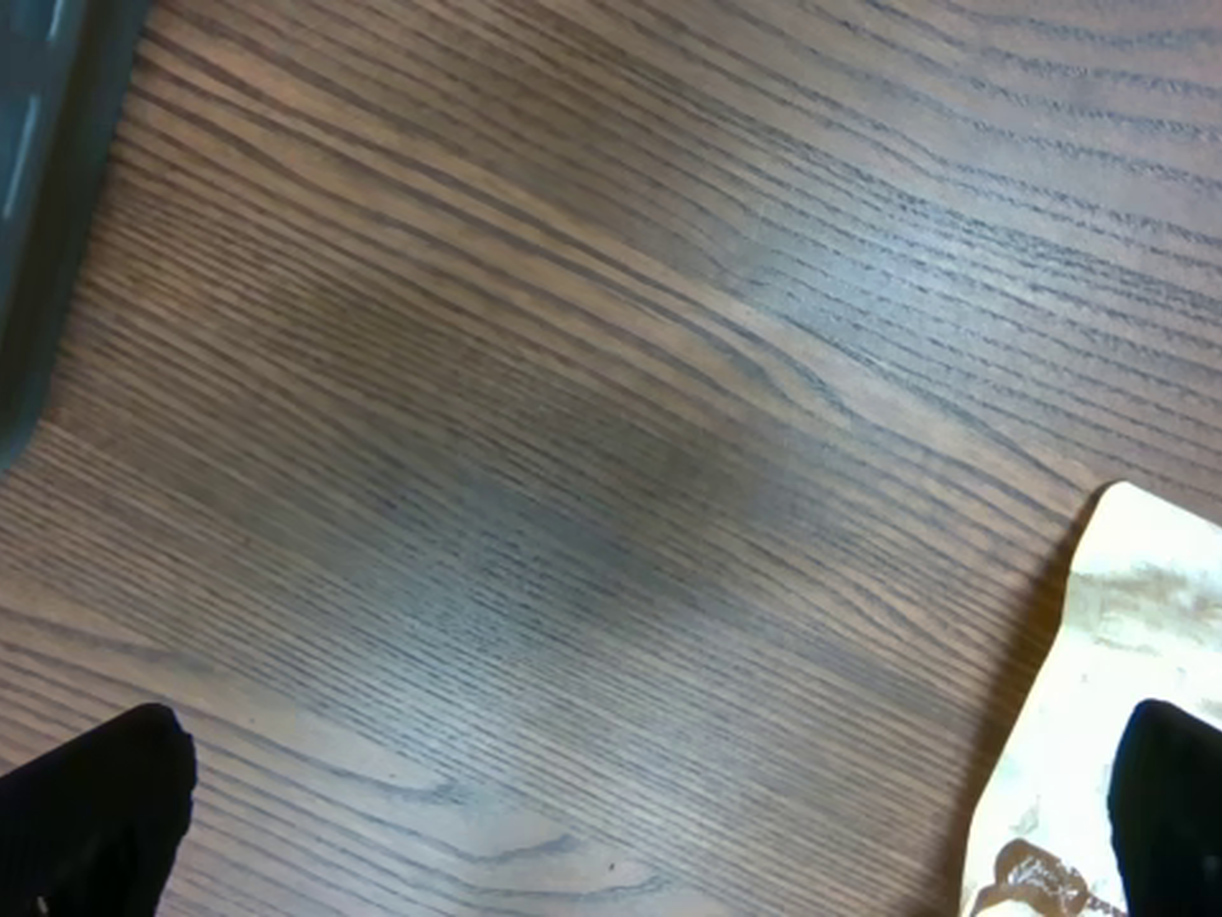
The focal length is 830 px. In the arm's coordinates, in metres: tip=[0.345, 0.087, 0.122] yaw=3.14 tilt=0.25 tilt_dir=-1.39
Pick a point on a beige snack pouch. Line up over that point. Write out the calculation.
Beige snack pouch: at (1218, 627)
Spot straight below the gripper: (645, 486)
Error right in the picture ≈ 0.157 m
Error up in the picture ≈ -0.037 m
Picture right, in the arm's axes = (cos(yaw), sin(yaw)) = (cos(3.14), sin(3.14)) = (-1.000, 0.002)
Picture up, in the arm's axes = (-sin(yaw), cos(yaw)) = (-0.002, -1.000)
Move = error right × picture right + error up × picture up = 0.157 × (-1.000, 0.002) + (-0.037) × (-0.002, -1.000) = (-0.157, 0.037) m
Goal = tip + move = (0.345, 0.087) + (-0.157, 0.037) = (0.188, 0.124) m
Length of the move = √((-0.157)² + 0.037²) = 0.161 m
Lined up before the move (within 0.02 m)? 0.161 ≥ 0.02, so no
